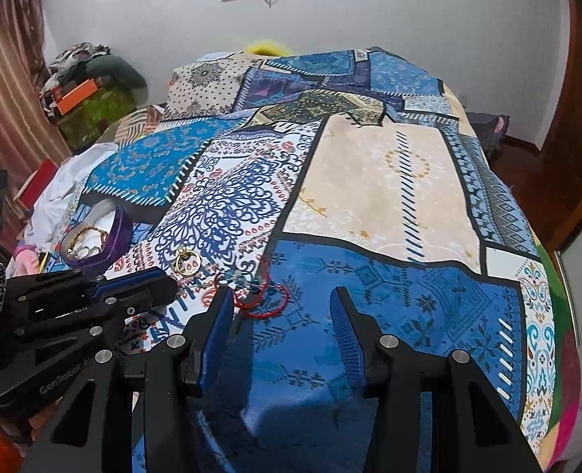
<question>Relative to the camera, is the spot at (166, 263) nearer than the spot at (316, 381)?</question>
<answer>Nope</answer>
<question>What is the true 3D distance from the spot at (404, 263) to the spot at (166, 263), in inches?</question>
<answer>Close to 7.0 inches.</answer>
<question>Where along the depth axis is the spot at (103, 159), counting from the camera, in inches?</question>
<answer>Around 29.1 inches.</answer>
<question>Could you tell me how far apart the spot at (103, 159) and the spot at (162, 57) really are, in inches?</question>
<answer>About 38.0 inches, straight-line.</answer>
